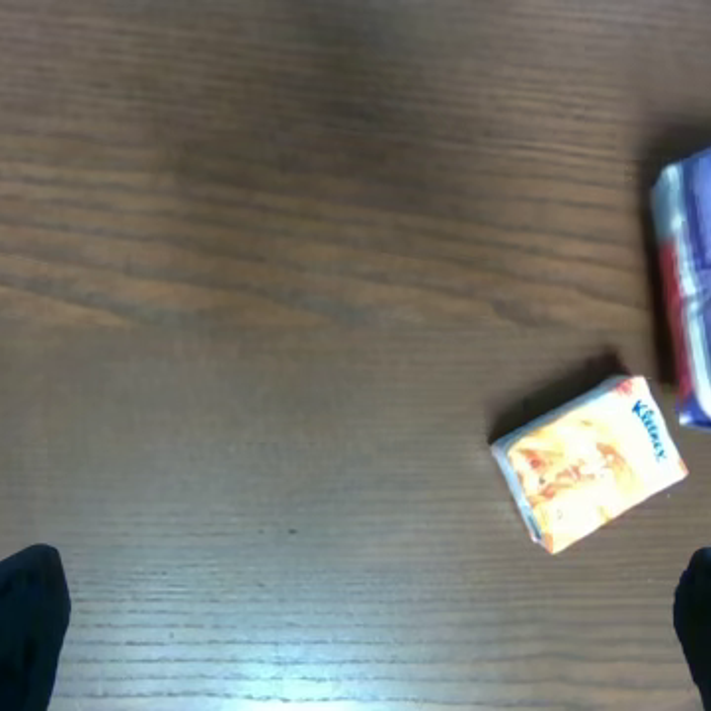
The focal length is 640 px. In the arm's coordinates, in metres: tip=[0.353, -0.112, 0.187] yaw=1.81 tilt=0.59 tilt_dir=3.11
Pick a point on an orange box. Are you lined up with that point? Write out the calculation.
Orange box: pixel (591, 461)
Where the gripper would land: (286, 481)
Offset right in the picture ≈ 0.131 m
Offset up in the picture ≈ 0.011 m
Picture right, in the arm's axes = (cos(yaw), sin(yaw)) = (cos(1.81), sin(1.81)) = (-0.237, 0.972)
Picture up, in the arm's axes = (-sin(yaw), cos(yaw)) = (-0.972, -0.237)
Move = offset right × picture right + offset up × picture up = 0.131 × (-0.237, 0.972) + 0.011 × (-0.972, -0.237) = (-0.042, 0.125) m
New position = tip + move = (0.353, -0.112) + (-0.042, 0.125) = (0.311, 0.013) m
Length of the move = √((-0.042)² + 0.125²) = 0.132 m
Lined up (within 0.02 m)? 0.132 ≥ 0.02, so no
